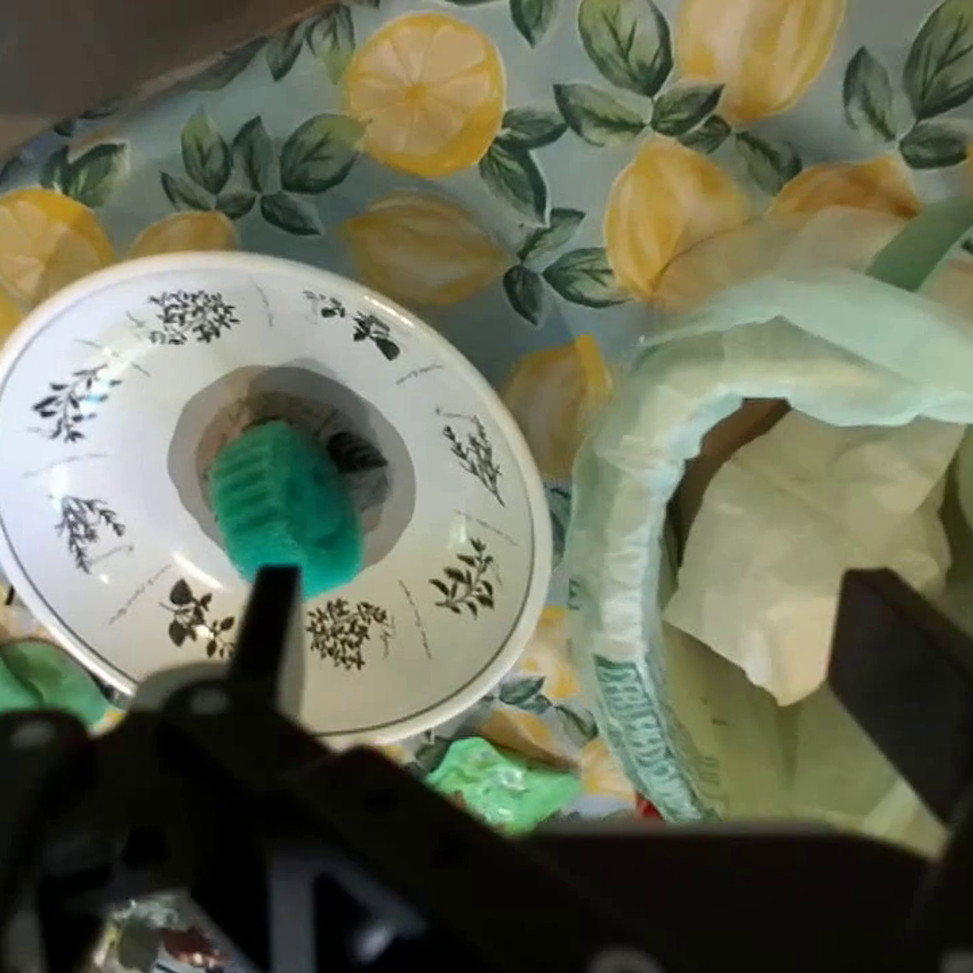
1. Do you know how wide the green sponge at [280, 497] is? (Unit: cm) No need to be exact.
7cm
